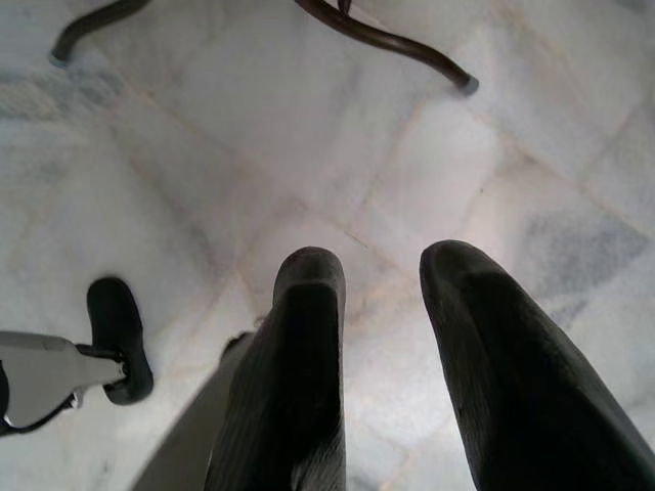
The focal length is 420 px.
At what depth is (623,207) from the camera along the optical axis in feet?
2.097

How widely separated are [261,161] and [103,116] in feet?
0.850

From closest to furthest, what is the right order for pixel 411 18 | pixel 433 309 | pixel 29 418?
pixel 433 309 < pixel 29 418 < pixel 411 18

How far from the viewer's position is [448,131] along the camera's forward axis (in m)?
0.639

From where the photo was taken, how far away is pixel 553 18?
63.8 cm

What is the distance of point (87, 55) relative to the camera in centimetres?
64.3

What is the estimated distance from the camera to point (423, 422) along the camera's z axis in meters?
0.646

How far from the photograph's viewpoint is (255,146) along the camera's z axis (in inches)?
25.23

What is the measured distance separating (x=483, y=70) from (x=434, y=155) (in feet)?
0.507

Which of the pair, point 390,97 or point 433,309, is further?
point 390,97

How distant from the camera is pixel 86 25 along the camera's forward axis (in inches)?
20.98

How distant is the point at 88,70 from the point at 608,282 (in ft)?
2.888

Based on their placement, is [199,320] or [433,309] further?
[199,320]

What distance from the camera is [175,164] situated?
25.26 inches

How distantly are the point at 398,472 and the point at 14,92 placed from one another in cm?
85.2

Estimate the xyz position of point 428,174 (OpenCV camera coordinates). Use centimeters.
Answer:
(15.4, -10.7, 64.0)

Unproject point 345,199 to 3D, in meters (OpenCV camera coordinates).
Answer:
(0.025, -0.068, 0.642)

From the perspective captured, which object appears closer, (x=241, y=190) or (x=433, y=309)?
(x=433, y=309)

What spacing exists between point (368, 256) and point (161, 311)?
337 mm

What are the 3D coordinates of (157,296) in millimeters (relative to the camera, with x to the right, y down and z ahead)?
(-270, 82, 645)

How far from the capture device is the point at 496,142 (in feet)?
2.097

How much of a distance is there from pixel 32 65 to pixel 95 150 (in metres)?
0.169

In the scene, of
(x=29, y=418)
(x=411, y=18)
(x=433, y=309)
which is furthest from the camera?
(x=411, y=18)
